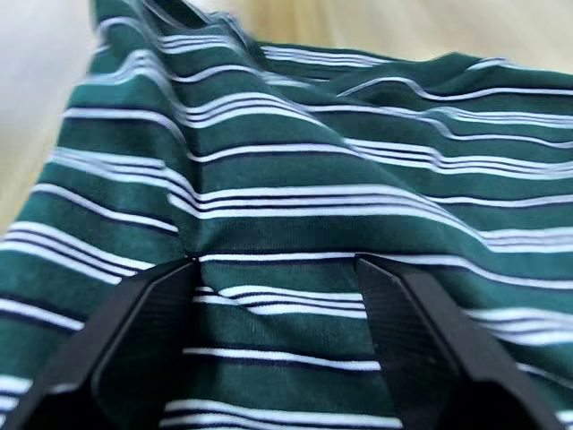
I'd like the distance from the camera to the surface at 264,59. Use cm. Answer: approx. 14.3 cm
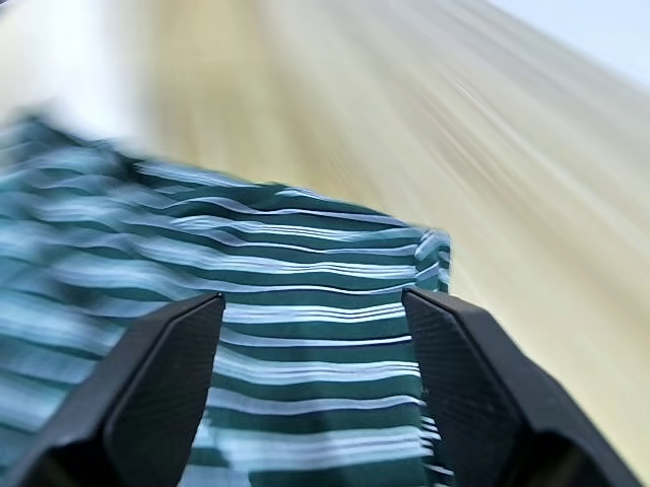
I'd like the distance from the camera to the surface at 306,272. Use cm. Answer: approx. 19.3 cm
